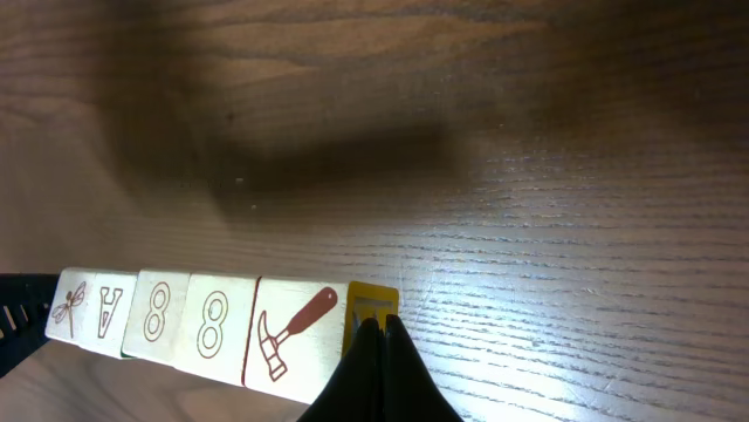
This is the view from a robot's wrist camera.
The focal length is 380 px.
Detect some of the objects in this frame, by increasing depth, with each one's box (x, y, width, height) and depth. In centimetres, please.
white block: [245, 277, 104, 126]; 10.6 cm
white block: [174, 274, 83, 112]; 11.9 cm
white block: [123, 270, 67, 95]; 13.9 cm

